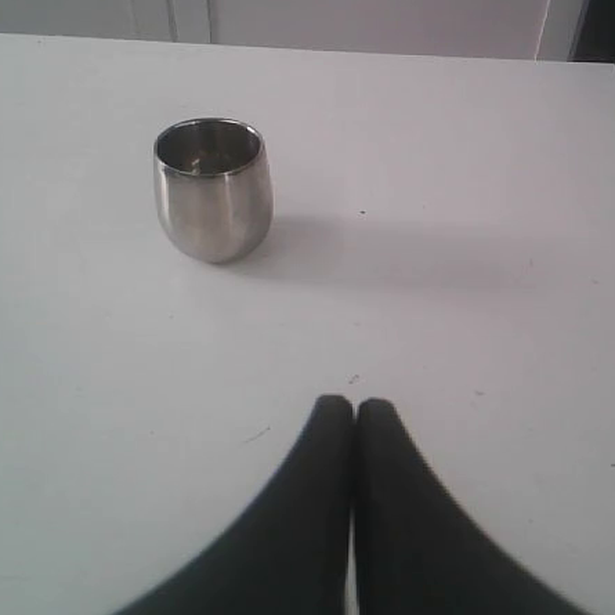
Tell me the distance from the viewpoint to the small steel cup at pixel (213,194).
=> 16 inches
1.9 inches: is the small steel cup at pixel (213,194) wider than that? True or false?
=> true
